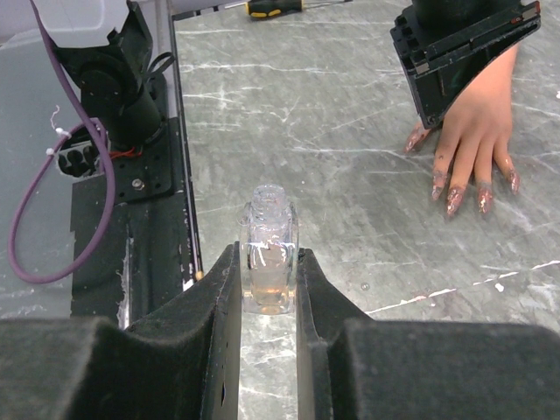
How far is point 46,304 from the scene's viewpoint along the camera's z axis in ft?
1.196

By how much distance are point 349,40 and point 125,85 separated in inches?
12.19

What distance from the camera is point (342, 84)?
475 mm

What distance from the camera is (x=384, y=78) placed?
0.471 m

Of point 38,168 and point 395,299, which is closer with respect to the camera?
point 395,299

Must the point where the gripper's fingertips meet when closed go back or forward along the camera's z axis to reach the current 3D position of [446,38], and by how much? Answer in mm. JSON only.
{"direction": "forward", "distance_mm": 130}

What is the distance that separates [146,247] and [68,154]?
0.524ft

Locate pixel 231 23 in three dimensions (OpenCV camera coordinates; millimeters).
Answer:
(-73, -282, 571)

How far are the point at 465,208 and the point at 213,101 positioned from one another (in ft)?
1.059

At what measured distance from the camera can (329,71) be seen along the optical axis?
489mm

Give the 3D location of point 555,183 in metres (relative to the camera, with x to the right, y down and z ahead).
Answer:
(0.275, -0.027, 0.369)

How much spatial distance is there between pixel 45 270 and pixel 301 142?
0.300 m

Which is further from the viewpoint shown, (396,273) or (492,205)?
(492,205)

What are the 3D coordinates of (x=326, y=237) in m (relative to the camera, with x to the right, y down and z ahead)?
(0.046, 0.027, 0.369)

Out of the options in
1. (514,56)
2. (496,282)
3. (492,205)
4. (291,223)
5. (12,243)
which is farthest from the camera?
(514,56)

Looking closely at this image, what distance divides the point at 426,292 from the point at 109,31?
353 millimetres

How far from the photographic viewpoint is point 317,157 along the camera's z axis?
1.377 ft

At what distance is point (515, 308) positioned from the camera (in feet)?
1.031

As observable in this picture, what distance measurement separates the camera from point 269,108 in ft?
1.533

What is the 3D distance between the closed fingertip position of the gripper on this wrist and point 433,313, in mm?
229

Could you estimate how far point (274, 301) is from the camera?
13.5 centimetres

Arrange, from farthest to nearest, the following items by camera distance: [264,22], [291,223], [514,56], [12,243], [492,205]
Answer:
[264,22] > [514,56] > [12,243] > [492,205] > [291,223]

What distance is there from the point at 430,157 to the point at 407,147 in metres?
0.026

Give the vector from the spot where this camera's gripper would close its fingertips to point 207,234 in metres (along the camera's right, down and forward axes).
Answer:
(-0.070, 0.007, 0.238)

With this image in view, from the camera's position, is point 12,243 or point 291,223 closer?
point 291,223

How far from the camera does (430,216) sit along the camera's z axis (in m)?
0.367

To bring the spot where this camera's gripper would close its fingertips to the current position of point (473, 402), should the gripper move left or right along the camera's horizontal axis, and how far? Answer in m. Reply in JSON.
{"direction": "right", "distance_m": 0.018}
